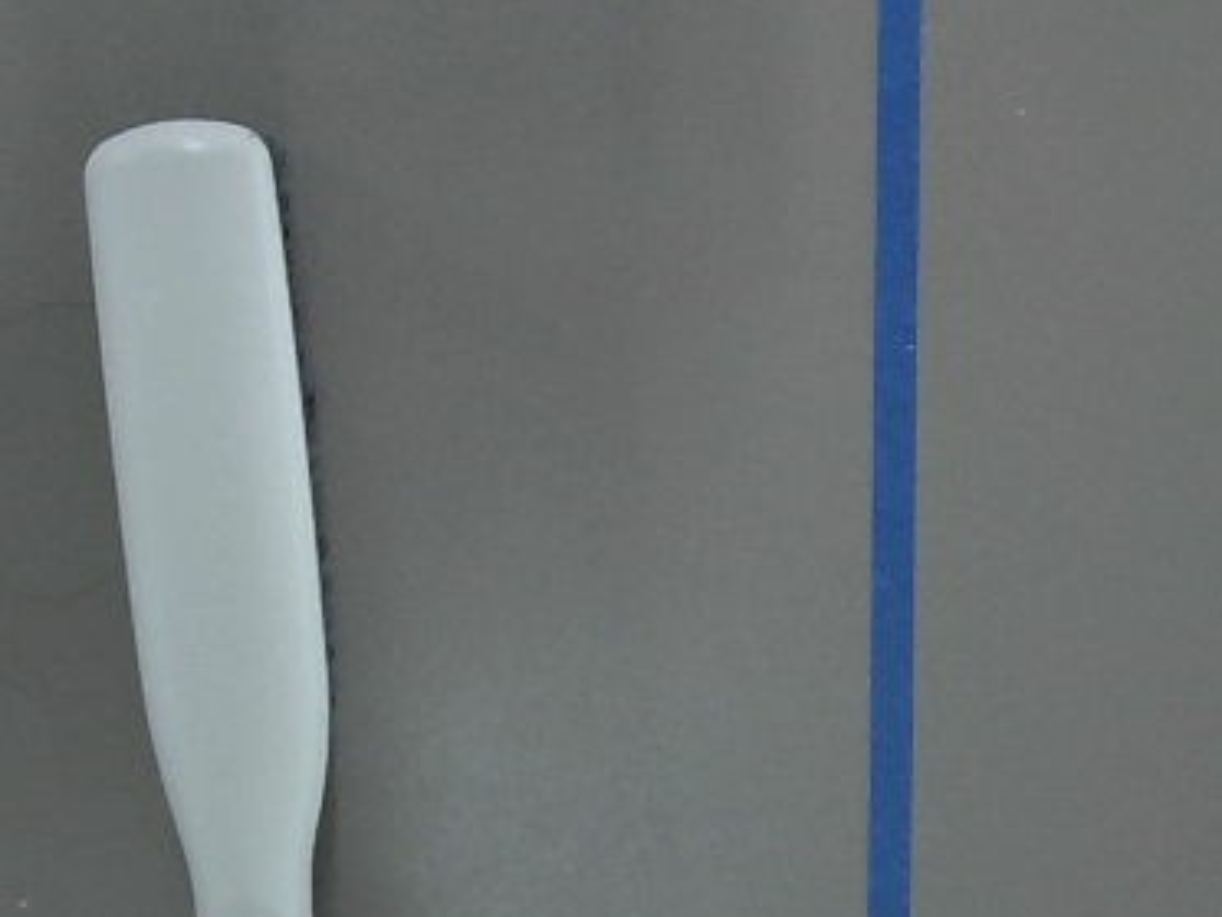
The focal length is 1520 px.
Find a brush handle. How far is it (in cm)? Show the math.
Pixel: (192, 300)
Opposite edges: (139, 657), (318, 637)
Size in pixels = √((318 - 139)² + (657 - 637)²) = 180 px
Real size ≈ 3.8 cm
Distance from the camera = focal length × real size / size in pixels = 1520 × 3.8 / 180 = 32.1 cm
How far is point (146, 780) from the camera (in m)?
0.364
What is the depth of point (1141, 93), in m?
0.350
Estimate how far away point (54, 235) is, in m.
0.359
